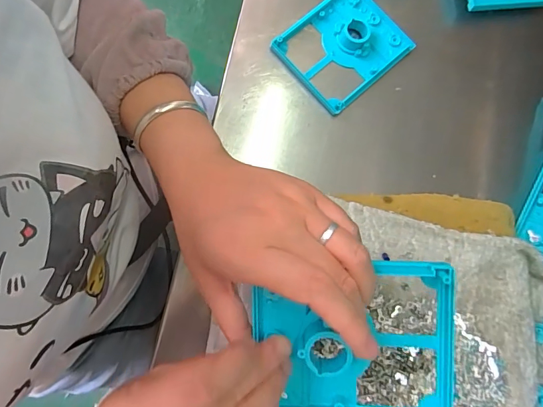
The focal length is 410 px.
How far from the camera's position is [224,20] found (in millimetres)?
1132

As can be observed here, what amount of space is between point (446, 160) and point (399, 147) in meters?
0.050

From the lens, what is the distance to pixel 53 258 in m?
0.224

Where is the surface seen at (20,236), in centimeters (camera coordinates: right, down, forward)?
(-13.5, 1.7, 21.0)

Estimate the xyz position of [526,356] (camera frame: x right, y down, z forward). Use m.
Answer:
(0.210, 0.125, 0.375)

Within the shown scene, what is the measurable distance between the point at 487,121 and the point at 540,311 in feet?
0.611

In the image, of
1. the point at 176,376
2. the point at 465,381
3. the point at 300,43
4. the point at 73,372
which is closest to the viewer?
the point at 176,376

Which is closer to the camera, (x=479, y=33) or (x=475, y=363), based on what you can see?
(x=475, y=363)

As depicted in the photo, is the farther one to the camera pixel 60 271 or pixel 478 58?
pixel 478 58

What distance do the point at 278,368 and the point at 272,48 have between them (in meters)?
0.294

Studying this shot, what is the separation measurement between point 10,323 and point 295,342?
0.521 feet

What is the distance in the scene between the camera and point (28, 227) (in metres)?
0.212

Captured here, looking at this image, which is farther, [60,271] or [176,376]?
[60,271]

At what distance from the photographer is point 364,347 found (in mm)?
206

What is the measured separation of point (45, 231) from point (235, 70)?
248 mm

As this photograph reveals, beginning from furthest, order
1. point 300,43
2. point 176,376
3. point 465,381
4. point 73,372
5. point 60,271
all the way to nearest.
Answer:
point 73,372 → point 300,43 → point 465,381 → point 60,271 → point 176,376

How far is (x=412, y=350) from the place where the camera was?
1.208 feet

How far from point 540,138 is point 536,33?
0.119 metres

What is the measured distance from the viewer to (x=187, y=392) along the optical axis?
201 millimetres

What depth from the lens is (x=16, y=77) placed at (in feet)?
0.626

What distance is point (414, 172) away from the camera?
412 mm

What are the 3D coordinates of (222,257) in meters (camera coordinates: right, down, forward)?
(-0.027, 0.028, 0.218)

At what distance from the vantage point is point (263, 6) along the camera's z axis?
15.99 inches
